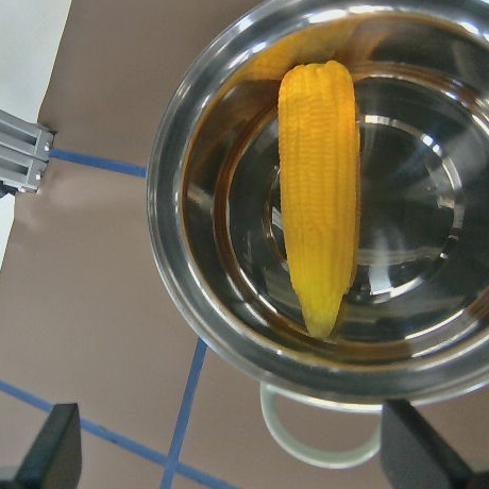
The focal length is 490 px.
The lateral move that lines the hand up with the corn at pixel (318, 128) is sixty-nine millimetres to the right.
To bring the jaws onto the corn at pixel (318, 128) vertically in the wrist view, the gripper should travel one hundred nine millimetres up.
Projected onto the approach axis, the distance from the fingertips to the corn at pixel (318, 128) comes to one hundred fifty-nine millimetres.
